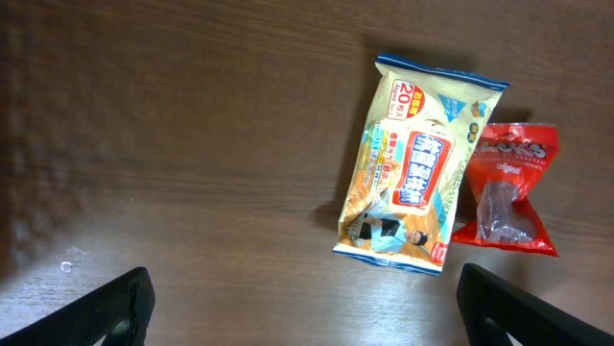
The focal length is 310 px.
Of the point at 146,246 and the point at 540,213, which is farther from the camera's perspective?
the point at 540,213

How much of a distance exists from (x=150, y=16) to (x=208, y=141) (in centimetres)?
13.2

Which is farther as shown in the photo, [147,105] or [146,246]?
[146,246]

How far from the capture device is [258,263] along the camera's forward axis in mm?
369

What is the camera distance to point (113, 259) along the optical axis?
1.142ft

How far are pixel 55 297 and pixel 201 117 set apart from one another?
0.874 ft

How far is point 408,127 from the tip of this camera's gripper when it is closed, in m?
0.261

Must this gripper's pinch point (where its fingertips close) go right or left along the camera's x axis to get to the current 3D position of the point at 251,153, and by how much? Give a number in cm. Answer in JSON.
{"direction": "left", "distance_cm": 6.1}

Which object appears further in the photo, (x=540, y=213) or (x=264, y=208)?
(x=540, y=213)

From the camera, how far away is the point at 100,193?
331 mm

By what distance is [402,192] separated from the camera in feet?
1.131

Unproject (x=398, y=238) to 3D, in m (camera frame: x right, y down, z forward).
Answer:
(0.104, 0.075, 0.358)

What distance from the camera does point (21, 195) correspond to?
32.3 cm

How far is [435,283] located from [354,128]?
0.757 feet

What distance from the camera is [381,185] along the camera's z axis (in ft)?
1.119

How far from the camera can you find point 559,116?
37.3 centimetres

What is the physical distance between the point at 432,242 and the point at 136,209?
335mm

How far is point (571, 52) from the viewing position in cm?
35.7

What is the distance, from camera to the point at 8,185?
31.9 centimetres

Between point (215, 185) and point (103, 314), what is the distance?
274mm

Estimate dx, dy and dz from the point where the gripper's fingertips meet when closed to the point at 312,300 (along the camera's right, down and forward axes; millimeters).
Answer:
(6, 124, 292)

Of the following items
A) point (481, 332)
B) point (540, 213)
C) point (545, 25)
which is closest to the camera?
point (481, 332)

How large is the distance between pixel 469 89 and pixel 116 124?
0.365 metres

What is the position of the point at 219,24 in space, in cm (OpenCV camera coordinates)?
(-8.9, -14.9, 31.0)

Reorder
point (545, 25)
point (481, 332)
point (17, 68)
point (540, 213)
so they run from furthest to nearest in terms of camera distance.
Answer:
point (540, 213)
point (545, 25)
point (17, 68)
point (481, 332)

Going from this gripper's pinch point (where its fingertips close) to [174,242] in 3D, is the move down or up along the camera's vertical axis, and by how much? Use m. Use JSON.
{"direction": "down", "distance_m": 0.044}

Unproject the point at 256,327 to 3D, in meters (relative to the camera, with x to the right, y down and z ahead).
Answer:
(-0.065, 0.191, 0.387)
